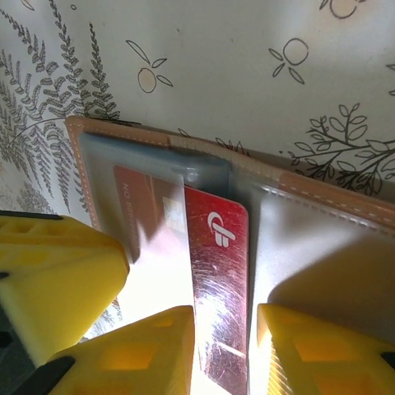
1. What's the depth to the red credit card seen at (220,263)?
9.6 cm
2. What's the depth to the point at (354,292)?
7.3 cm
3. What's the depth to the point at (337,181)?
7.4 cm
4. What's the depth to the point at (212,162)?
8.9 cm
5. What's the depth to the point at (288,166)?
8.2 cm
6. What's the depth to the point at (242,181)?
8.6 cm
